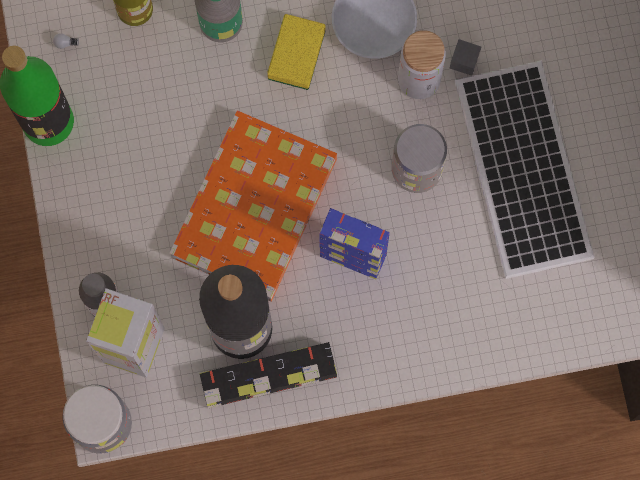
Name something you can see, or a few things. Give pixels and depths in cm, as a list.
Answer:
- bulb (64,41): 272.2 cm
- can (419,158): 258.8 cm

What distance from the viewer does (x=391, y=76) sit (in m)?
2.728

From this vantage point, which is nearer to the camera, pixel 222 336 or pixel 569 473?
pixel 222 336

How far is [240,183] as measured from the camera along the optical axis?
8.734 feet

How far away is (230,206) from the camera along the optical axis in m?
2.655

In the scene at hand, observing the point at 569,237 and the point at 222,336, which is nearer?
the point at 222,336

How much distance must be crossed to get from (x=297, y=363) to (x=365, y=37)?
49.8cm

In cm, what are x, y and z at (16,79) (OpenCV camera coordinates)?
(-40.1, -21.2, 247.0)

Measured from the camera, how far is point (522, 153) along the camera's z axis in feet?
8.809

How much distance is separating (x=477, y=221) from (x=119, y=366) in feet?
1.802

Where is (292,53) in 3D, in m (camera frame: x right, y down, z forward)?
(-0.040, -0.270, 2.707)

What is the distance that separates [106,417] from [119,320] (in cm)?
14.6

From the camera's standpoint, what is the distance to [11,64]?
242.0 cm

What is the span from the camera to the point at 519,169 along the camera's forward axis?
268.0cm

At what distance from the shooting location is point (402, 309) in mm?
2654

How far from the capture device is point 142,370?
2.571 metres

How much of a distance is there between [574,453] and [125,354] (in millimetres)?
1290

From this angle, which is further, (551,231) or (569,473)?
(569,473)
